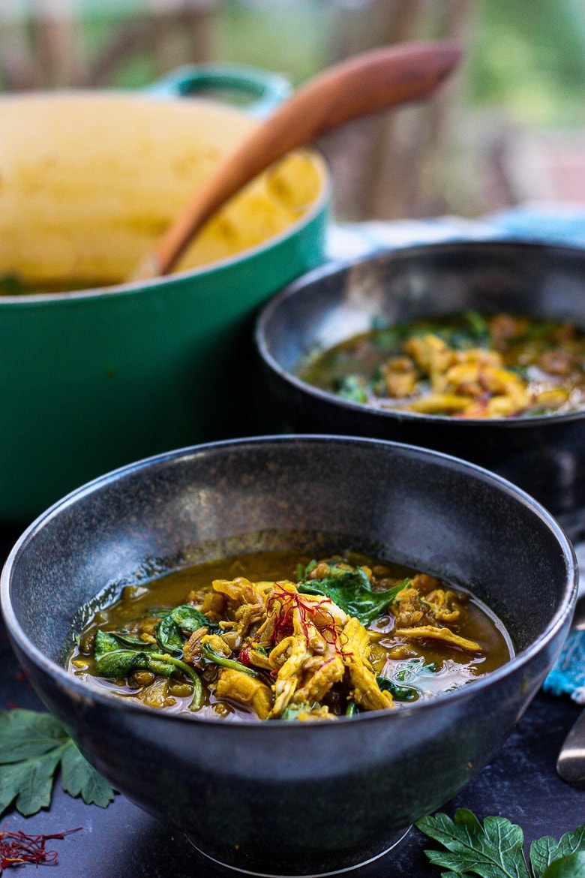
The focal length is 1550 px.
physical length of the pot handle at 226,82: 9 cm
